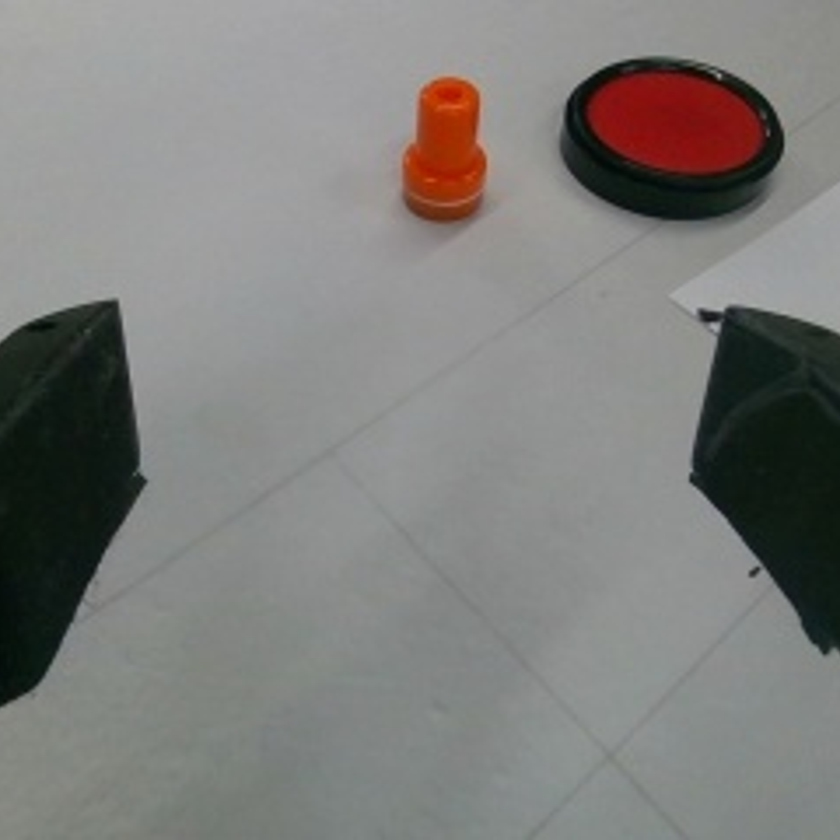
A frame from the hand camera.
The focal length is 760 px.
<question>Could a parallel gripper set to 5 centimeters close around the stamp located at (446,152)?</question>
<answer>Yes</answer>
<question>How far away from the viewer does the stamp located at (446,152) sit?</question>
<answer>Roughly 0.22 meters from the viewpoint.</answer>
